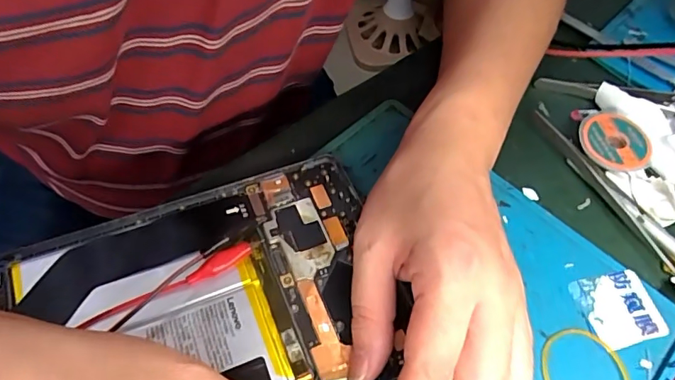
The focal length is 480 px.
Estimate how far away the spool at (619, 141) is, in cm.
30.3
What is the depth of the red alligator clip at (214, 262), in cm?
24.0
